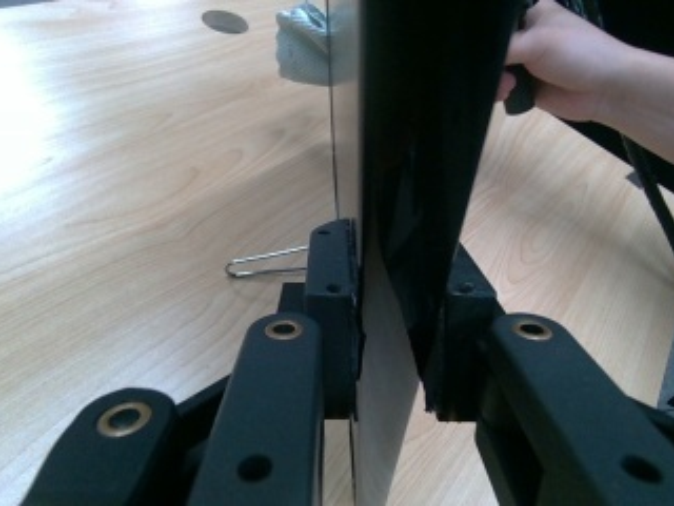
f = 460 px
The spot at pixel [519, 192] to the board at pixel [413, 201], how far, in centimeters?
40.4 centimeters

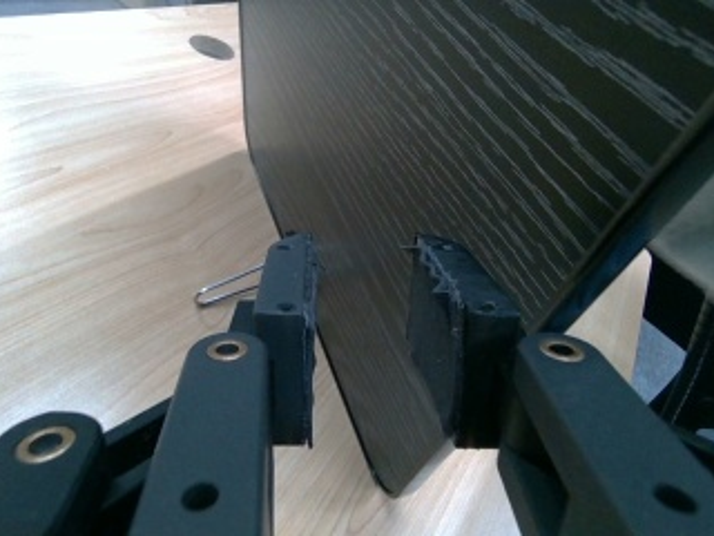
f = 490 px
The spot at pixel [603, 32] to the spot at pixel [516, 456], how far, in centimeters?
7.2 centimeters

